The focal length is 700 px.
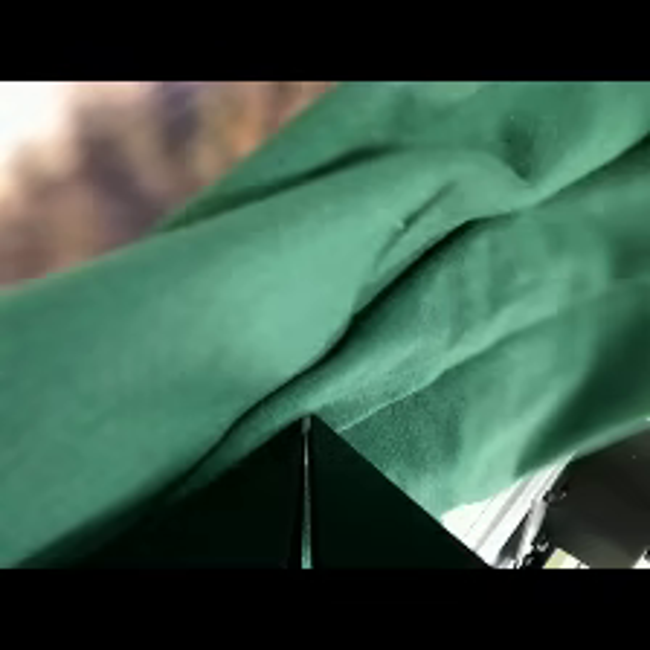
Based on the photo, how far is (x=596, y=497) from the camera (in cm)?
49.5

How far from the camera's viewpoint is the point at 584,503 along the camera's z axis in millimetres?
502

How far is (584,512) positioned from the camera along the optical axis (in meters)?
0.505

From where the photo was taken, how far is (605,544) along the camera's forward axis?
19.87 inches

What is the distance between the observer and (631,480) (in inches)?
19.02

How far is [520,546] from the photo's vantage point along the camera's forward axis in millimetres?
544

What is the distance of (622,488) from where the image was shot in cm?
48.5

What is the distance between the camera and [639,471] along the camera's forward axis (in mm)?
483
